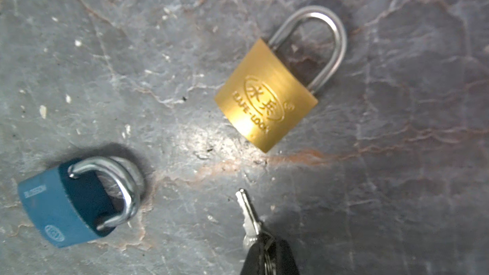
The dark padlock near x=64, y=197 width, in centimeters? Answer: roughly 4 cm
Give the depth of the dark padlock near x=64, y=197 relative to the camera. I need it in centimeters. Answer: 10 cm.
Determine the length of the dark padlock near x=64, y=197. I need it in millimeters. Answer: 58 mm end to end.
